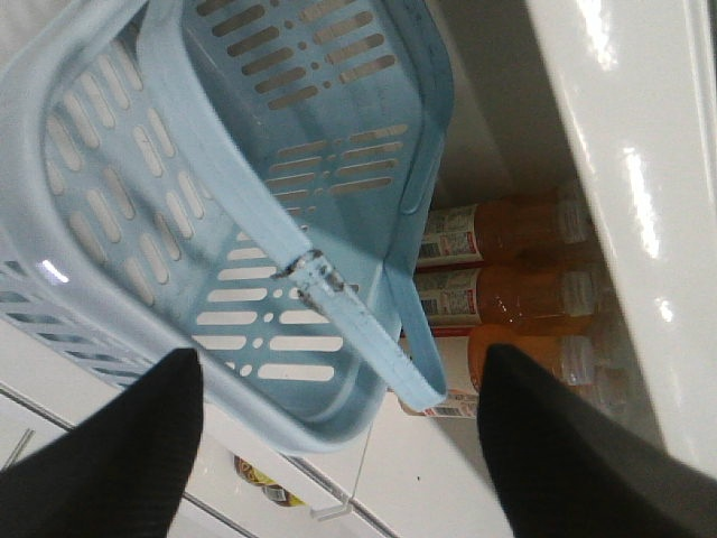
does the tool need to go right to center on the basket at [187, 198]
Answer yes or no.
no
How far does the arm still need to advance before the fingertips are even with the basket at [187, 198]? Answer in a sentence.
Projected onto the approach axis, the distance from the fingertips to the basket at [187, 198] comes to 29.2 centimetres.
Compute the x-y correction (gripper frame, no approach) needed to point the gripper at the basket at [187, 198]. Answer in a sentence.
It's 11.1 centimetres to the left and 4.5 centimetres down in the gripper's frame.
